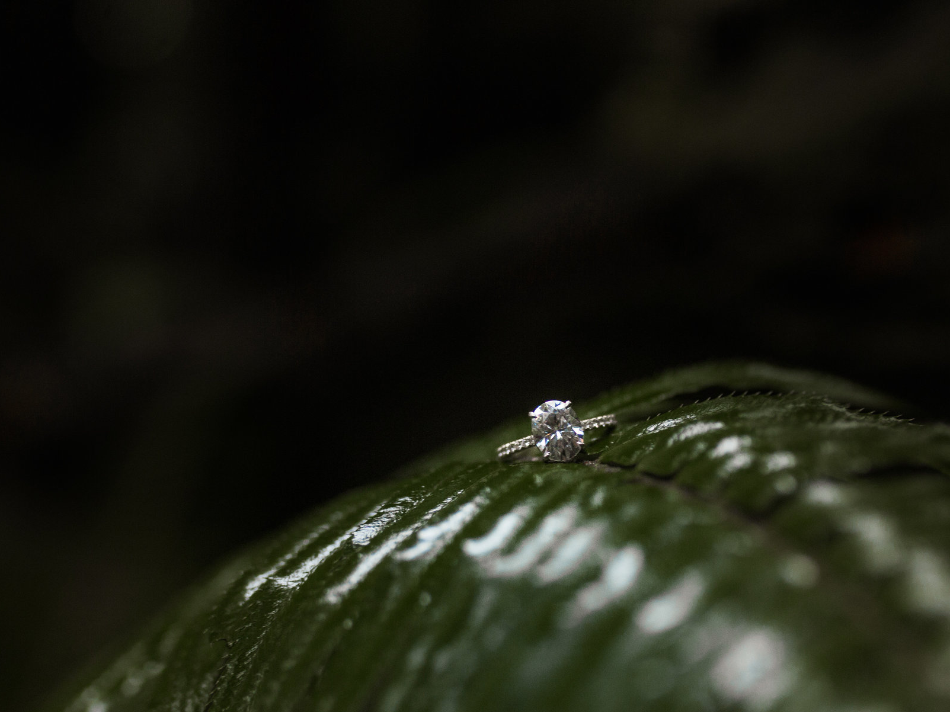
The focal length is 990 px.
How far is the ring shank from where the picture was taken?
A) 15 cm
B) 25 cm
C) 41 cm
A
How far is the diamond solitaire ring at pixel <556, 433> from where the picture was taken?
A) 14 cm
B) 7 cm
A
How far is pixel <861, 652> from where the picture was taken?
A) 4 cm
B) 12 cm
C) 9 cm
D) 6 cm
C
